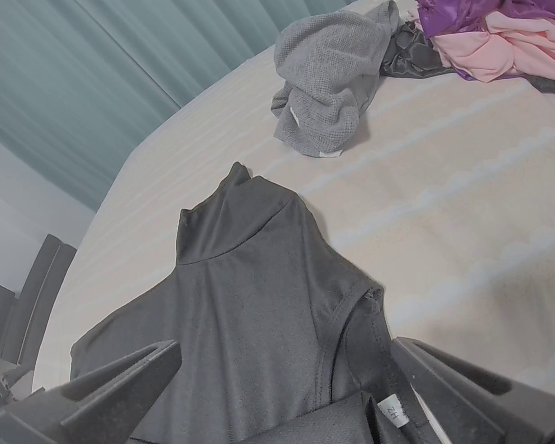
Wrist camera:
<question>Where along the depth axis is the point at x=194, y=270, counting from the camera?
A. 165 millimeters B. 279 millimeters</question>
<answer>B</answer>
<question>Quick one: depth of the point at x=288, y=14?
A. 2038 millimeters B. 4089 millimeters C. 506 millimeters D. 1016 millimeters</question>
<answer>D</answer>
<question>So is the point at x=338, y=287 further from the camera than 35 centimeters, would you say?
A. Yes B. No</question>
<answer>B</answer>
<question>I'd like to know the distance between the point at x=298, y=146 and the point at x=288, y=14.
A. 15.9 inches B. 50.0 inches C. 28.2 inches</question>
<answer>B</answer>
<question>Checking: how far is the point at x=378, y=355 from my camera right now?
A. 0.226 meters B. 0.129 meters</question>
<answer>B</answer>
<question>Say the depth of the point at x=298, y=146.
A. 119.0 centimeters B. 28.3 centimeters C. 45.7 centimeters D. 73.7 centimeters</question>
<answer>B</answer>
